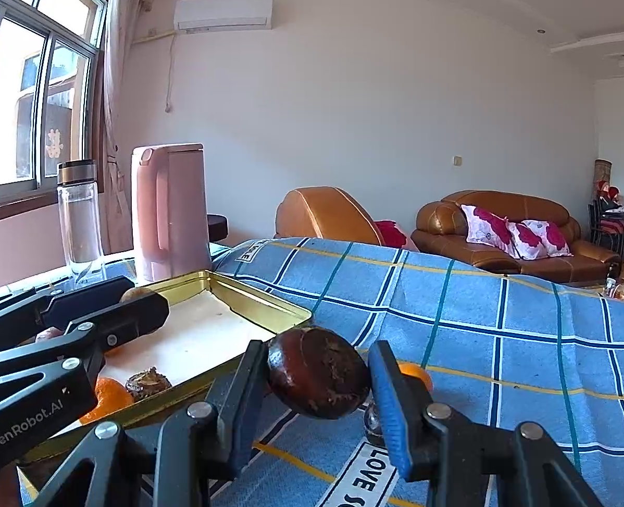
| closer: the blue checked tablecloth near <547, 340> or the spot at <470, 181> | The blue checked tablecloth near <547, 340> |
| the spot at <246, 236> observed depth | 257.7 centimetres |
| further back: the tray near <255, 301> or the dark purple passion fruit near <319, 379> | The tray |
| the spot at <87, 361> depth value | 9.1 centimetres |
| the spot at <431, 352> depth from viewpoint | 30.5 centimetres |
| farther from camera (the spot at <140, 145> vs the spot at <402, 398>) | The spot at <140, 145> |
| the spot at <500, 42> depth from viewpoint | 237.1 centimetres |
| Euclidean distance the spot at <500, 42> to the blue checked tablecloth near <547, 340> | 355.3 centimetres |
